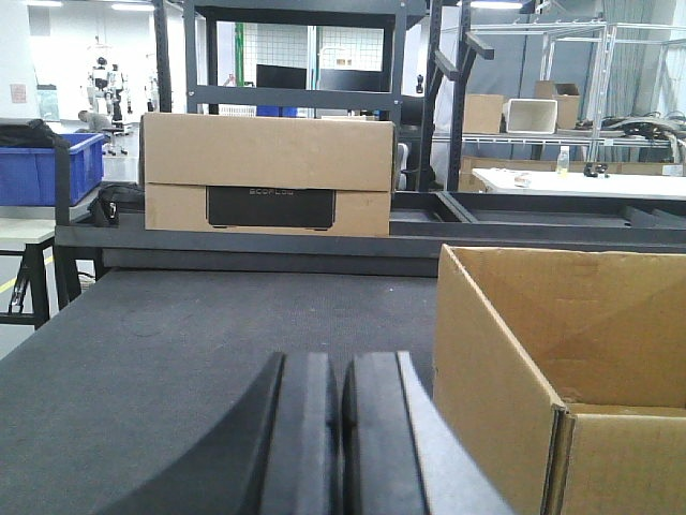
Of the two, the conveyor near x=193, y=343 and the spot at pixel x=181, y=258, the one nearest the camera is the conveyor near x=193, y=343.
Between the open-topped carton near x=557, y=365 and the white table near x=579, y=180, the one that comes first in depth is the open-topped carton.
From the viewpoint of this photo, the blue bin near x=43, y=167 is 137.5 centimeters away.
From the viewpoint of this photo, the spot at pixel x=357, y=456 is 7.2 centimeters away.
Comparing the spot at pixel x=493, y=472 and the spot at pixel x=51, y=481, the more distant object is the spot at pixel x=51, y=481.
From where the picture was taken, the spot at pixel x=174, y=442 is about 53.8 centimeters away.
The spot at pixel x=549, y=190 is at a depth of 216.3 centimeters.
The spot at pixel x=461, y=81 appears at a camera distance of 195.5 centimeters.
